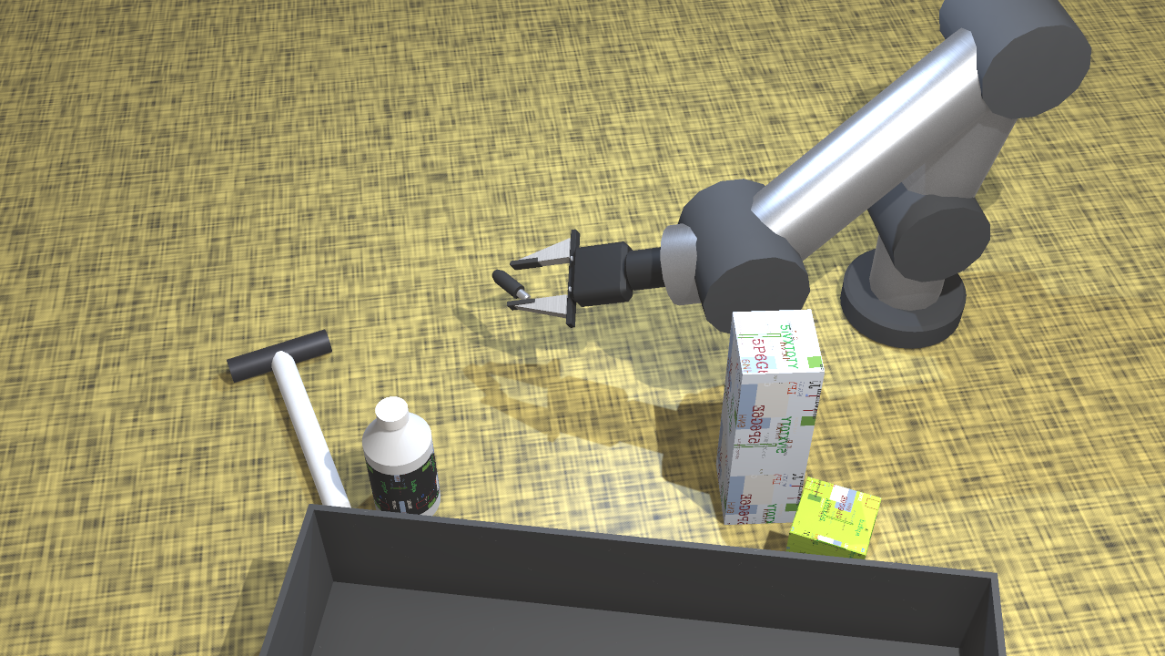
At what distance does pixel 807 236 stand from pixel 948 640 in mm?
390

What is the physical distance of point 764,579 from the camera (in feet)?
3.750

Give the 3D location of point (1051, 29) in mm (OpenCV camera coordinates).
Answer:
(418, -266, 1159)

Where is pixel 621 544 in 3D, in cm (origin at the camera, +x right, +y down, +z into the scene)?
(3.4, 18.8, 113.1)

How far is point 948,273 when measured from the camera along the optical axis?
54.01 inches

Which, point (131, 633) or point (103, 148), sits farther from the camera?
point (103, 148)

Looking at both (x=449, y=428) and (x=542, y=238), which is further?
(x=542, y=238)

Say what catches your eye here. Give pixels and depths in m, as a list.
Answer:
- hammer (298,404): 1.359 m
- plug (510,284): 1.347 m

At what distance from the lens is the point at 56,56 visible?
1835mm

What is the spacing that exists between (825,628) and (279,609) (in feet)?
1.600

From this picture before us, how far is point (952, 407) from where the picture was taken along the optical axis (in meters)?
1.381

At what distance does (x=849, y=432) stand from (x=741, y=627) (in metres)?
0.267

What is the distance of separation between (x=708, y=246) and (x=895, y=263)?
23.9 cm

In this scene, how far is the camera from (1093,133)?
5.565 ft

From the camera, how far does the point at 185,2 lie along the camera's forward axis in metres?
1.926

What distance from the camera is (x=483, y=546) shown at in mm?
1160

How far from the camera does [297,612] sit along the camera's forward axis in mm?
1129

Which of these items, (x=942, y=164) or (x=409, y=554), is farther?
(x=942, y=164)
